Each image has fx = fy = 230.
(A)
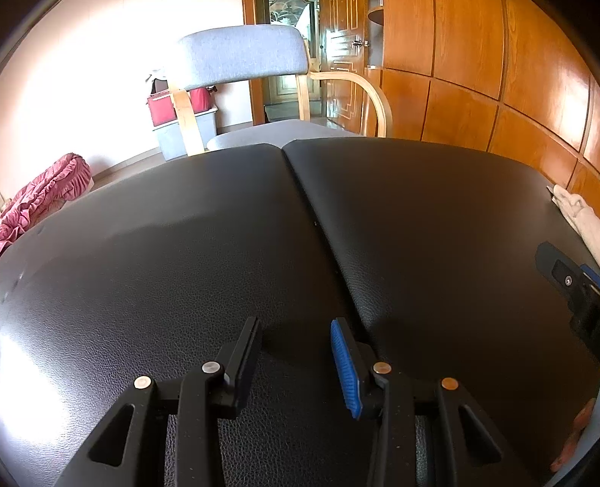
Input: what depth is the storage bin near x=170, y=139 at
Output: approximately 1654 mm
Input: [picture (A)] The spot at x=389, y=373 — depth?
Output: approximately 72 mm
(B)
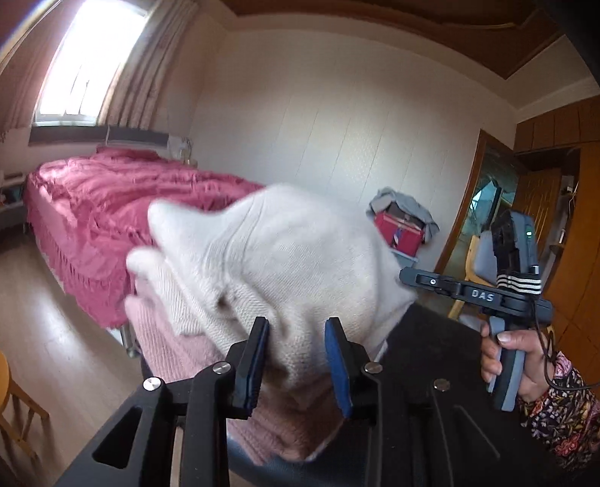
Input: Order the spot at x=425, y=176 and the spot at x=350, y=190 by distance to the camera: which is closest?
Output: the spot at x=425, y=176
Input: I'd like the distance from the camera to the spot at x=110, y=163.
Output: approximately 1201 mm
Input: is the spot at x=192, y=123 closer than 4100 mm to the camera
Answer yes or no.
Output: yes
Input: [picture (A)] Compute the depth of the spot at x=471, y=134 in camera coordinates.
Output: approximately 710 mm
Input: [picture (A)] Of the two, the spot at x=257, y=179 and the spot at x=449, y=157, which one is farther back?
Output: the spot at x=449, y=157
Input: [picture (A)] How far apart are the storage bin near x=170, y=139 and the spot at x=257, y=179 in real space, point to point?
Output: approximately 1935 mm
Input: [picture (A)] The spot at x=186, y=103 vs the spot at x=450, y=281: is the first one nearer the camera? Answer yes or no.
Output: no
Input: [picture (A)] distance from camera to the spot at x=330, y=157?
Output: approximately 325 mm
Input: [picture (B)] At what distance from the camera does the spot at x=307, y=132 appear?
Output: approximately 2454 mm
